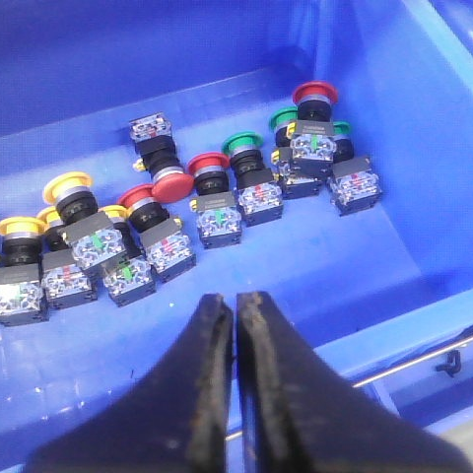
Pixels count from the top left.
- how to center the jaws on the blue bin near (31, 86)? left or right, up or down, how much
Tell me briefly.
- Approximately 6 inches to the left and 1 inch up.
